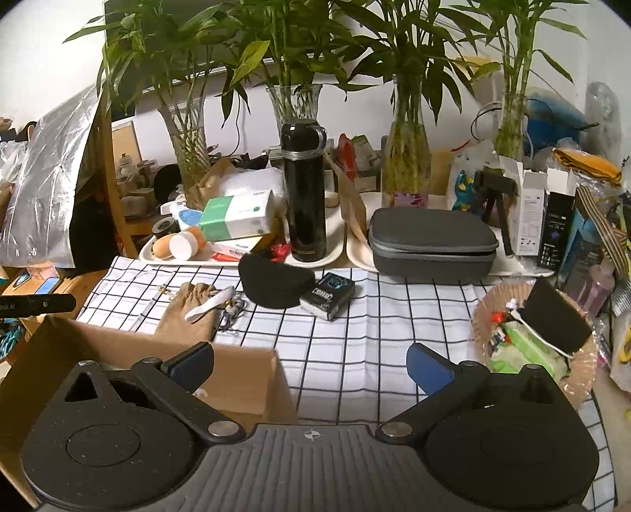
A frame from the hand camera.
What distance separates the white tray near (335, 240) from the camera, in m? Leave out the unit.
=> 0.562
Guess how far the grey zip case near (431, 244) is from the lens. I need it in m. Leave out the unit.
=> 0.406
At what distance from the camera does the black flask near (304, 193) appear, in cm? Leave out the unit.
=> 45.2
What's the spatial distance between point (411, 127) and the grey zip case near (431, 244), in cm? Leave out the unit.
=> 26.8
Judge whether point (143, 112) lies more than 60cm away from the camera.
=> Yes
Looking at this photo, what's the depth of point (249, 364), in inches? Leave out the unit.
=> 7.4
